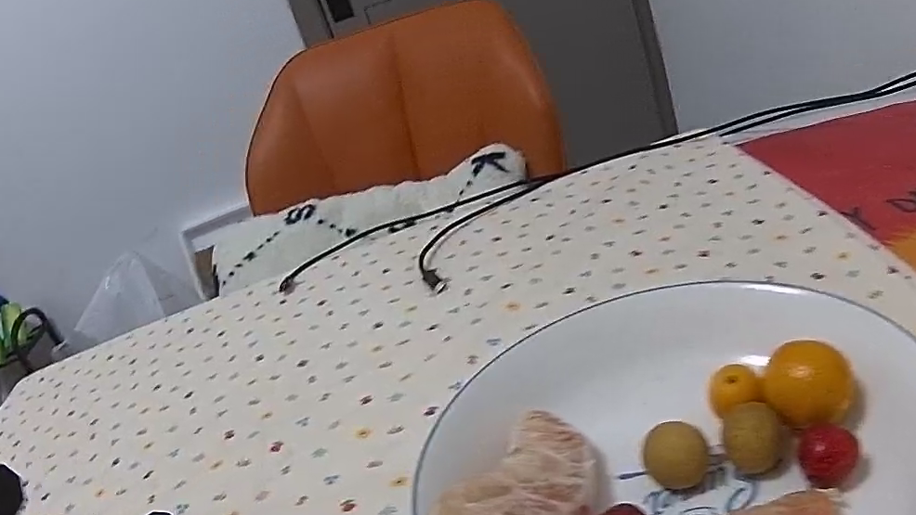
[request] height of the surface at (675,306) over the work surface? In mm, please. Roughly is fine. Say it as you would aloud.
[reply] Thirty-three millimetres.
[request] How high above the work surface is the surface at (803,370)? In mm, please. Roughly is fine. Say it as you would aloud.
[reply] Thirty-eight millimetres.
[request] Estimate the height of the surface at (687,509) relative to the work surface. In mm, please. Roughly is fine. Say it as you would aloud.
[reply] Zero millimetres.
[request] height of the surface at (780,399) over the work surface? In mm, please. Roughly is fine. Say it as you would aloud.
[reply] Twenty-eight millimetres.
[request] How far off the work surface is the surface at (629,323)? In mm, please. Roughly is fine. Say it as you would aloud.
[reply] Thirty-one millimetres.
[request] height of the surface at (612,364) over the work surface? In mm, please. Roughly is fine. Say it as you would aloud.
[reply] Twenty millimetres.
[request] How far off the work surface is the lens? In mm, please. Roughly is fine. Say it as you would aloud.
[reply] Two hundred millimetres.
